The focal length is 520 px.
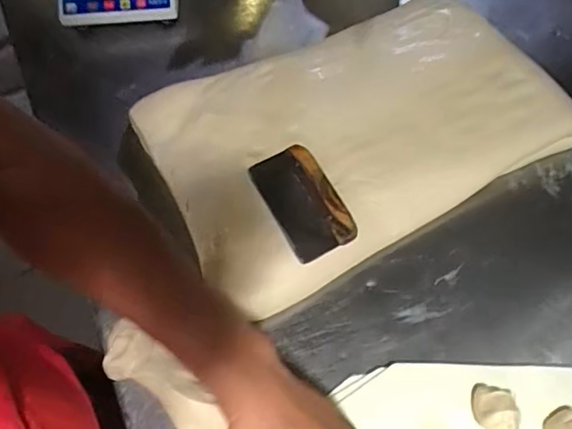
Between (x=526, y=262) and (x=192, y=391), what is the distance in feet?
1.328

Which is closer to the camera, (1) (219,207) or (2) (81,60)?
(1) (219,207)

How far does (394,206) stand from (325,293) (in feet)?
0.439

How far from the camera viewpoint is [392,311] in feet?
1.879

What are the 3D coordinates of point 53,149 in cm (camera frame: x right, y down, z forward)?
(-15.4, -4.3, 35.9)

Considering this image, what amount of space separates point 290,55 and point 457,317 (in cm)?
44.1

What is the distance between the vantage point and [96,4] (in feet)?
2.655

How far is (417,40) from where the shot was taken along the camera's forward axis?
0.714 metres

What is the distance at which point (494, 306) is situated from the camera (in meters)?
0.566

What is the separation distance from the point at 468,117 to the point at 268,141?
10.12 inches

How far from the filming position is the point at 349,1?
2.751ft

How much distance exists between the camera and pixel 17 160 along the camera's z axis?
349 mm

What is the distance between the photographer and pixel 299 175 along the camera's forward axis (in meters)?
0.617

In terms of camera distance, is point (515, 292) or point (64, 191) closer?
point (64, 191)

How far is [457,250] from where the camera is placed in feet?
1.990

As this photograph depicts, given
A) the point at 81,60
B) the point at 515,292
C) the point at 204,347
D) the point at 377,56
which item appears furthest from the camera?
the point at 81,60

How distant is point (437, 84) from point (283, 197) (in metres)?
0.260

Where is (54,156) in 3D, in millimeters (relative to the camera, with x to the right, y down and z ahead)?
(-154, -39, 359)

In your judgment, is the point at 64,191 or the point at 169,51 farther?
the point at 169,51

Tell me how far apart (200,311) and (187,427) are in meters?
0.190

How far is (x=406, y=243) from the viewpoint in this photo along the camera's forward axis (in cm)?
61.5

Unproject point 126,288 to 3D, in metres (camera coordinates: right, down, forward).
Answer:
(-0.109, 0.051, 0.369)

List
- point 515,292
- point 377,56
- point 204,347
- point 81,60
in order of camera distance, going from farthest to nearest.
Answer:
point 81,60, point 377,56, point 515,292, point 204,347
